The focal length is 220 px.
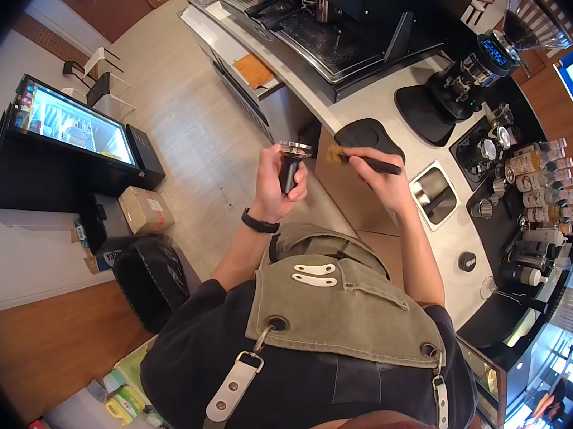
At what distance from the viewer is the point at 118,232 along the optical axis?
1.188 meters

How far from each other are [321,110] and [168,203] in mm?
1439

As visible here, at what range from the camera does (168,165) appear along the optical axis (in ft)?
5.147

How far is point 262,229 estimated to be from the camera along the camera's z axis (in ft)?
1.249

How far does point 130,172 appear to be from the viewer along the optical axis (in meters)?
1.266

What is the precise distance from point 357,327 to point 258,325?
0.349 ft

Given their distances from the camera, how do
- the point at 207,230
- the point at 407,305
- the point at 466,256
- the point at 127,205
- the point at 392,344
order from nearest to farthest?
the point at 392,344 < the point at 407,305 < the point at 466,256 < the point at 127,205 < the point at 207,230

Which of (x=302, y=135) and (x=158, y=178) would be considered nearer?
(x=302, y=135)

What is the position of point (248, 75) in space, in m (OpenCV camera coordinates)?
(-0.147, -0.527, 0.708)

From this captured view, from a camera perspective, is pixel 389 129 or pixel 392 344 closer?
pixel 392 344

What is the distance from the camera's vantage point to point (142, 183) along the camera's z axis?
137.8 cm

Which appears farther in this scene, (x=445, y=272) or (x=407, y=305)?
(x=445, y=272)

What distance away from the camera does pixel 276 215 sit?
376 mm

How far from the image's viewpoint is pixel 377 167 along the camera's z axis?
32.3cm

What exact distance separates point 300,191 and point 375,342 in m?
0.261

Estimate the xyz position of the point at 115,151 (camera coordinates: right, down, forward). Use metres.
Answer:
(-1.352, -0.499, 1.295)

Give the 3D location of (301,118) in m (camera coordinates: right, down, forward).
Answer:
(0.083, -0.544, 1.164)

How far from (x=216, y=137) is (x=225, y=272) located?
1.421 m

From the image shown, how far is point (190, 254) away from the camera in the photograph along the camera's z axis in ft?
5.008

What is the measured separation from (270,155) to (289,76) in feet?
1.539

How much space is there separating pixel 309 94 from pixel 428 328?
2.178 ft

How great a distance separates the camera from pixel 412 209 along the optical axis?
34.3cm

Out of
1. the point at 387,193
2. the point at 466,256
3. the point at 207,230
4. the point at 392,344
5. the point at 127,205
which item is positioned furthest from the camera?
the point at 207,230
